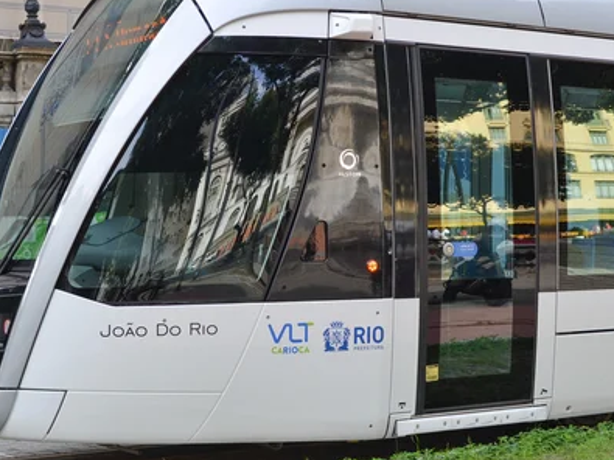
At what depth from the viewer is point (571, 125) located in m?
8.96

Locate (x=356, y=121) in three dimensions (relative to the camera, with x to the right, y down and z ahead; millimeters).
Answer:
(299, -649, 7917)

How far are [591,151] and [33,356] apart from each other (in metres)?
4.11

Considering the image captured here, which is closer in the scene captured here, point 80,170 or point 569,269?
point 80,170

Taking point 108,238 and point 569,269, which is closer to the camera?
point 108,238

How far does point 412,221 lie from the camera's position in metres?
8.04

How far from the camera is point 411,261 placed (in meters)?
8.01

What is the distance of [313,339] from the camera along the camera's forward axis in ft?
25.1

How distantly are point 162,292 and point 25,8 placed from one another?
52.9 feet

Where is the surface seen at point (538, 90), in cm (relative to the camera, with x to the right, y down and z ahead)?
(154, -93, 877)

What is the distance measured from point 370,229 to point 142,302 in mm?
1478

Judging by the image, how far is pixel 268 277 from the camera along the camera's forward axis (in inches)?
298

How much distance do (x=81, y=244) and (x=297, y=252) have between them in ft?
4.11

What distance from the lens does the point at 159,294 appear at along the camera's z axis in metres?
7.34

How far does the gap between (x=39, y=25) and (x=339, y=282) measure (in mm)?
14911

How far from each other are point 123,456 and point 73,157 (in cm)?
223

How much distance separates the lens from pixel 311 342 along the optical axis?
766 cm

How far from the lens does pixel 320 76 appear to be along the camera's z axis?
7.85 m

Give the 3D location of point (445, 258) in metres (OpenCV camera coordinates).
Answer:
(0.86, 0.18, 8.20)

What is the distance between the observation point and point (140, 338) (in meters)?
7.28
